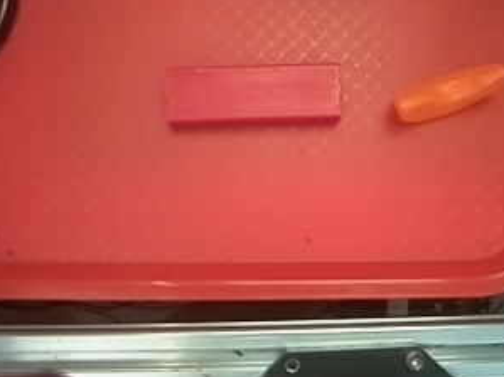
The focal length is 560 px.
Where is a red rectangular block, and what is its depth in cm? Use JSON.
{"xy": [275, 93], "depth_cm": 28.7}
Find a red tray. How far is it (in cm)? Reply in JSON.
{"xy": [34, 174], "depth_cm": 29.4}
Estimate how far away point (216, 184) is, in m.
0.297
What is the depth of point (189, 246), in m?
0.296
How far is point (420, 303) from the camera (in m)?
0.297
